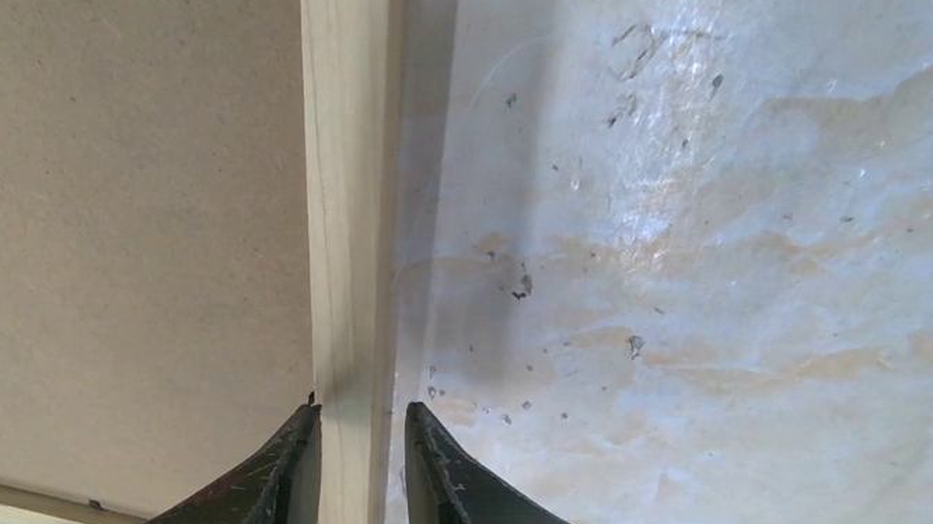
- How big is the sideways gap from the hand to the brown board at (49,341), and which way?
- left 9.3 cm
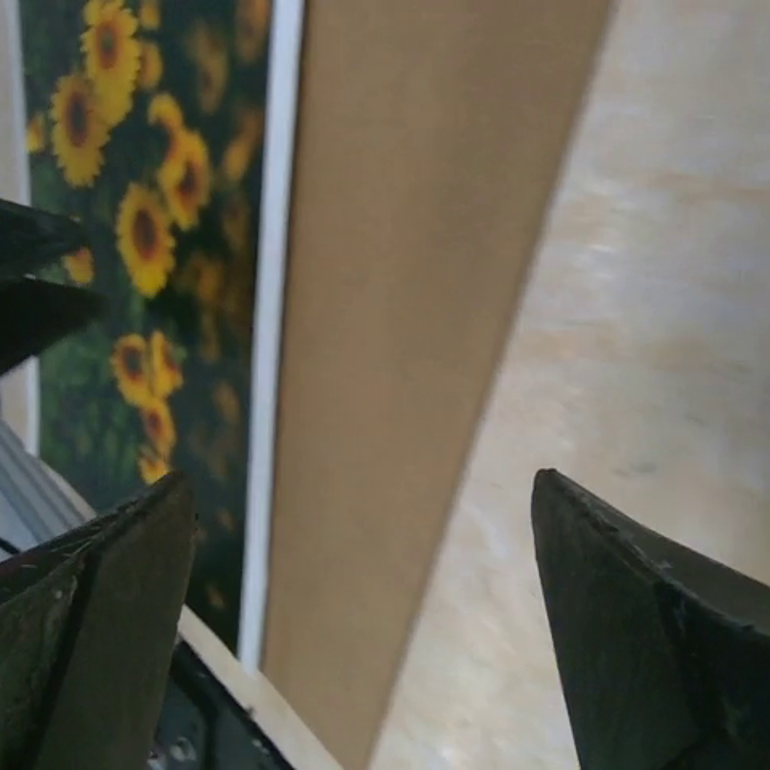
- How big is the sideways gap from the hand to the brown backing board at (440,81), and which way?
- right 2.1 cm
